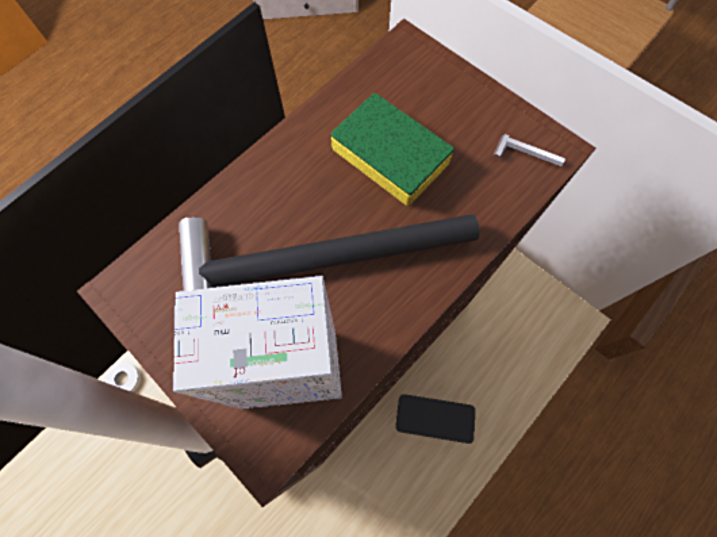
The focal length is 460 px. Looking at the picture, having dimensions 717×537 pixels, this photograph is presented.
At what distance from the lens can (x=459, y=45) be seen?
900 millimetres

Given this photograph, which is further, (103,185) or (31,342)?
(31,342)

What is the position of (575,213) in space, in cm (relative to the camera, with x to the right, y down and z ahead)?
(46.8, -12.0, 102.1)

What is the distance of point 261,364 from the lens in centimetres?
25.3

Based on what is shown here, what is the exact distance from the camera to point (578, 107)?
2.687 ft

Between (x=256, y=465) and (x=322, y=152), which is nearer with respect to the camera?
(x=256, y=465)

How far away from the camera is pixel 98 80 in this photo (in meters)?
2.305

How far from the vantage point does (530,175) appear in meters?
0.475

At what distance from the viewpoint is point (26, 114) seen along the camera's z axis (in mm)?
2235

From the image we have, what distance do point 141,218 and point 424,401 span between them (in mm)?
897

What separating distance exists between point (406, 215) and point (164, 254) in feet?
0.787

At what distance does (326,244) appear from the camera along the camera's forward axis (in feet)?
1.385

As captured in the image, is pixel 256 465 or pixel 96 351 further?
pixel 96 351

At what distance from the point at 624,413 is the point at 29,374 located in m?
1.931

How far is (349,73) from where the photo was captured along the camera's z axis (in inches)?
20.48

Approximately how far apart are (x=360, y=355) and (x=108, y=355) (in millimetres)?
1486

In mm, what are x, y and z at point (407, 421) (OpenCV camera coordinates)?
(100, 311, 946)
